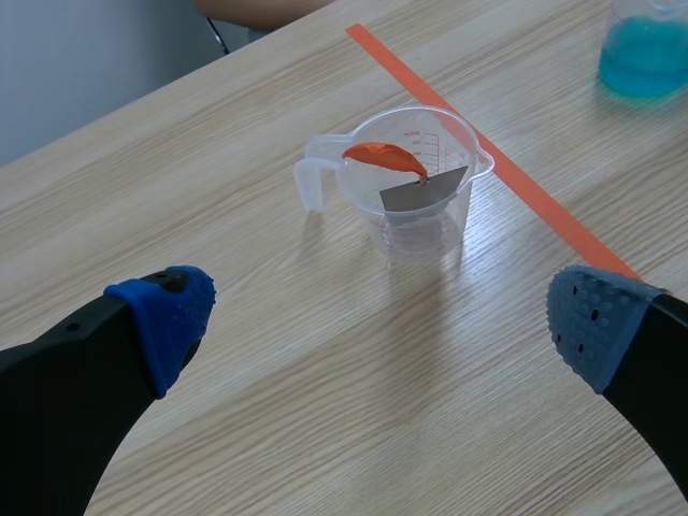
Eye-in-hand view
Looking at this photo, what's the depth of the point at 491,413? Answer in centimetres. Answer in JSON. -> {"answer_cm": 27.3}
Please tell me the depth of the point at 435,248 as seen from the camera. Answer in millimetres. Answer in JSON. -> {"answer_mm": 316}
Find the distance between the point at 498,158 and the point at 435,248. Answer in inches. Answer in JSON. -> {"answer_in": 4.5}
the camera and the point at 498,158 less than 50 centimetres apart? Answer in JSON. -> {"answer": true}
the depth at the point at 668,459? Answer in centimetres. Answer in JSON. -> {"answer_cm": 7.8}
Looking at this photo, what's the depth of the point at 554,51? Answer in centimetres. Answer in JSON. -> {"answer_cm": 41.3}
